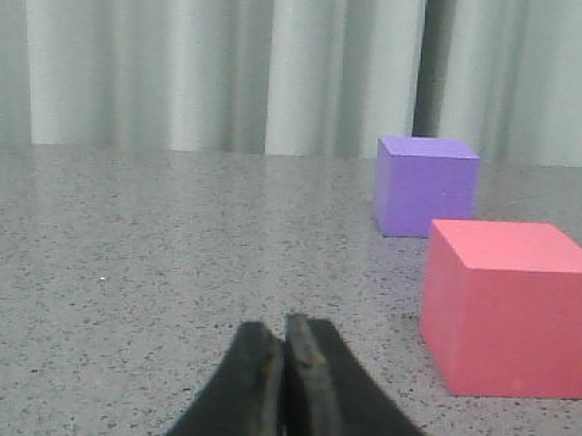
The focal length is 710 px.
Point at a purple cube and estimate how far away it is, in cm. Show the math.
Pixel: (427, 174)
Edges: (424, 236), (428, 139)
Size in the image = sqrt((428 - 424)^2 + (236 - 139)^2) = 97 px
True size: about 7.0 cm
Depth = focal length * true size / size in the image = 710 * 7.0 / 97 = 51.2 cm
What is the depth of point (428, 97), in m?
0.698
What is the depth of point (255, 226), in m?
0.497
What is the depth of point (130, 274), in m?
0.410
